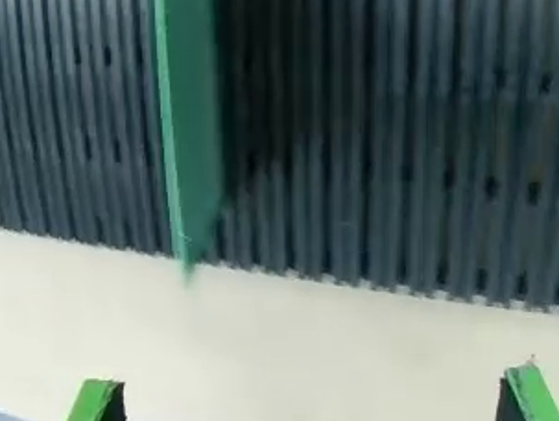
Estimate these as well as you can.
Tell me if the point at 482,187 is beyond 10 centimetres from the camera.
Yes.
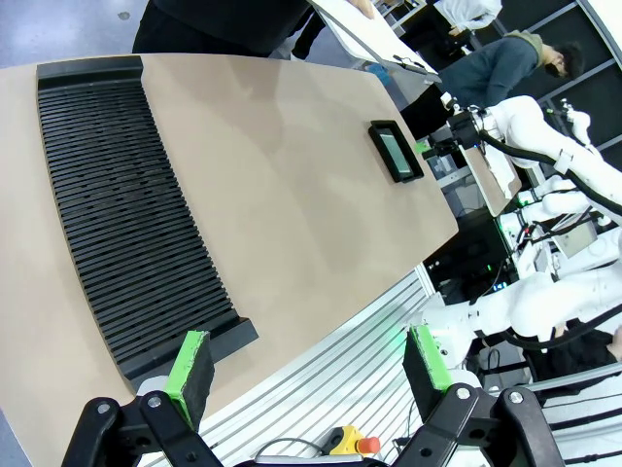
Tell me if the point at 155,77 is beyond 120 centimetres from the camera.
No.
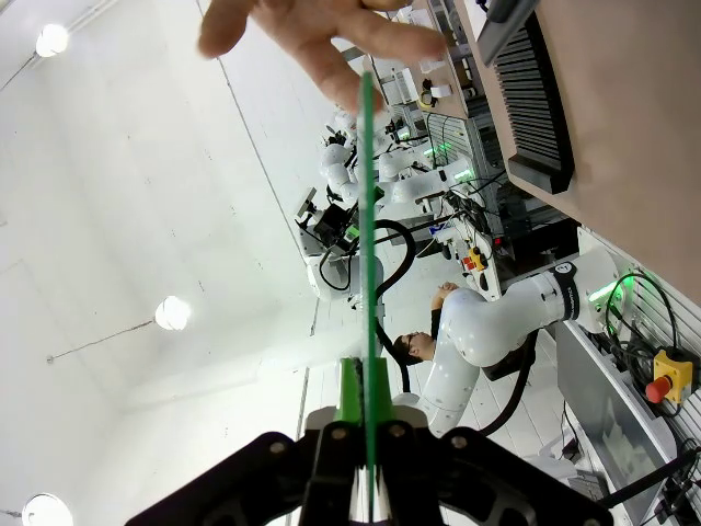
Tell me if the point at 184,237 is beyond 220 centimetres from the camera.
Yes.
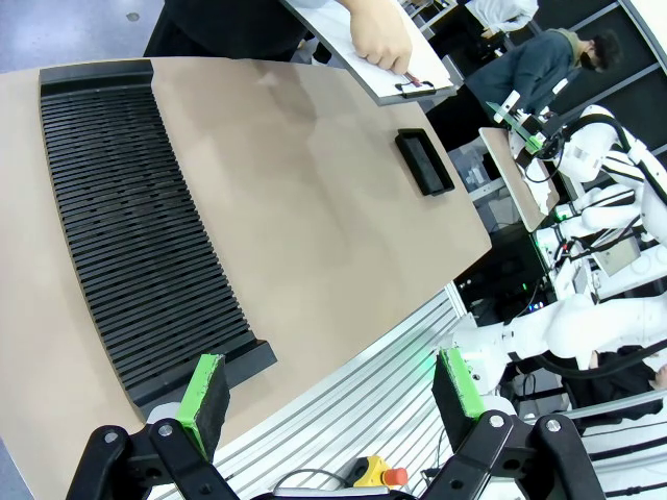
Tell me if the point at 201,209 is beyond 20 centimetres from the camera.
Yes.
